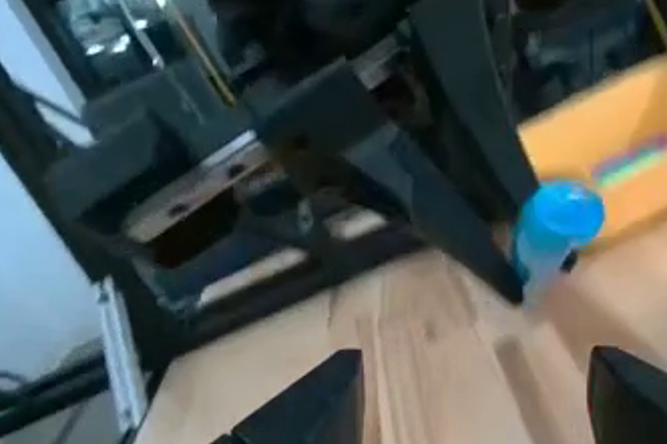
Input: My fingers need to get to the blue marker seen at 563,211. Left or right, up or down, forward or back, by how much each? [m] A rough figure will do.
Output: right by 0.02 m, up by 0.02 m, forward by 0.03 m
